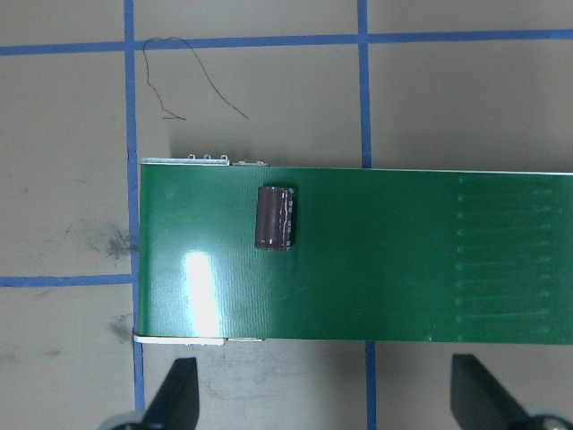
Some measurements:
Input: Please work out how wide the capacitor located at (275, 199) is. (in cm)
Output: Best guess: 3.0 centimeters.
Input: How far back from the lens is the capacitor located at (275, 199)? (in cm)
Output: Depth: 35.0 centimeters.
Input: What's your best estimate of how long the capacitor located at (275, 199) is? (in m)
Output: It's about 0.054 meters long.
